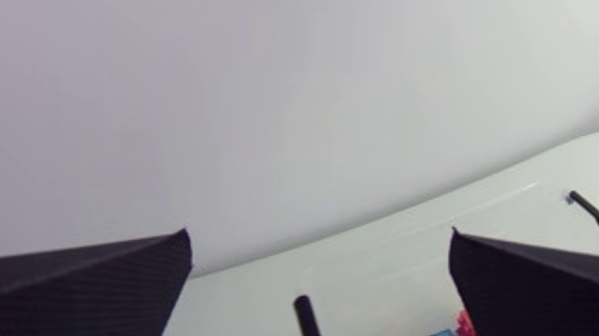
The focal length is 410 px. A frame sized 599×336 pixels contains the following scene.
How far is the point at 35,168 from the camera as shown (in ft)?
1.645

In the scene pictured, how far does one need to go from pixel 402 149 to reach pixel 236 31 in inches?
12.25

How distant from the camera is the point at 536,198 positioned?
1.217 ft

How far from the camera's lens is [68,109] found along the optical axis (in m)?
0.479

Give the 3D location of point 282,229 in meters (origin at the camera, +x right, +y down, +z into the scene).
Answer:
(-0.027, 0.098, 0.645)

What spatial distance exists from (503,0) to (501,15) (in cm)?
2.4

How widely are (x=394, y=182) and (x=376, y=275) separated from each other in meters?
0.306

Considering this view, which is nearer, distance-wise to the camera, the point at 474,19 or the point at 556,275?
the point at 556,275

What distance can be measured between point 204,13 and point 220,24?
25 millimetres

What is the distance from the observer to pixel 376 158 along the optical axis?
0.625 metres

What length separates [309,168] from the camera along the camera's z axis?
605 millimetres

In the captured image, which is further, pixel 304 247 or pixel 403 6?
pixel 304 247

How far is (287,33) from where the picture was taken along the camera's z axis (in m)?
0.503

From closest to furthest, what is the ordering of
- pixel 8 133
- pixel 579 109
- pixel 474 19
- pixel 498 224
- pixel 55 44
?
1. pixel 498 224
2. pixel 55 44
3. pixel 8 133
4. pixel 474 19
5. pixel 579 109

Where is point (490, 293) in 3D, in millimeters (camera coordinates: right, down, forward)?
(40, 28, 79)

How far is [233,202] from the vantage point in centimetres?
60.2

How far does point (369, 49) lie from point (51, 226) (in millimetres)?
541

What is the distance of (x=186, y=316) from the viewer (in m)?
0.565

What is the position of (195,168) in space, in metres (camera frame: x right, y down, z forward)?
(-0.146, 0.001, 0.563)

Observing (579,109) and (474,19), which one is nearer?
(474,19)

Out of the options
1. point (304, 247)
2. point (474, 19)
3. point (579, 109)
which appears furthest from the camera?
point (579, 109)

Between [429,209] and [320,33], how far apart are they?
0.335 metres

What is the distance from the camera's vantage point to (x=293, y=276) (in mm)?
594
